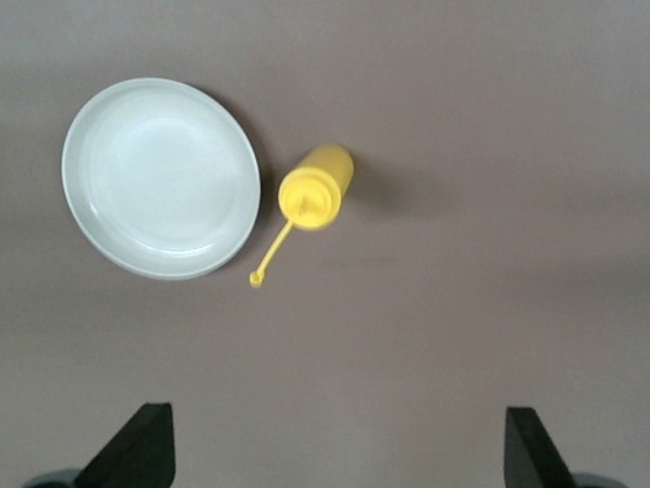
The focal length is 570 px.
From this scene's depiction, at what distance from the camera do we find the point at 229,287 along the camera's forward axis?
624mm

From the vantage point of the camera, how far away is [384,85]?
532 mm

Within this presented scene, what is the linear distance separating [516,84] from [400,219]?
172 millimetres

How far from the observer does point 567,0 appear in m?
0.483

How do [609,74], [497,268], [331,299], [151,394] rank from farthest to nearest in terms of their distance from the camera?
[151,394] → [331,299] → [497,268] → [609,74]

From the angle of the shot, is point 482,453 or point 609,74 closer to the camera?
point 609,74

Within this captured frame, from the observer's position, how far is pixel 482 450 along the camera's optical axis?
643 millimetres

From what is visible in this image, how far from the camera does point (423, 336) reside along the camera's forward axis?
1.997 feet

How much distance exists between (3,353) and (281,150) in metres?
0.410

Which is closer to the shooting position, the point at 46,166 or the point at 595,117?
the point at 595,117

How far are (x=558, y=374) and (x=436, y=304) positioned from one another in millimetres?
156

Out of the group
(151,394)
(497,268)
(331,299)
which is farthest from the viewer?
(151,394)

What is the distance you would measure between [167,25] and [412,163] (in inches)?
10.60

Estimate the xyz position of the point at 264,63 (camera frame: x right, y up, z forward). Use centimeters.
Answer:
(-5.8, 17.3, 54.3)

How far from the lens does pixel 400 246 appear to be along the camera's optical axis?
0.580 meters

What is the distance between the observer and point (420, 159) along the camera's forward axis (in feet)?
1.800

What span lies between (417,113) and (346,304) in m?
0.214

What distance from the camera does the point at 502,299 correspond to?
0.582m

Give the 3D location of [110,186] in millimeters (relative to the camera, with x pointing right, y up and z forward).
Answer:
(-218, 59, 599)

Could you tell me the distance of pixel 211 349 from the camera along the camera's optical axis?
65.1cm

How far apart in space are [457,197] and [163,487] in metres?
0.453

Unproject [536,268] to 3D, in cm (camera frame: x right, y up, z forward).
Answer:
(21.7, -2.6, 56.6)

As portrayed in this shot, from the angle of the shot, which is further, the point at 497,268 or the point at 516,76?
the point at 497,268
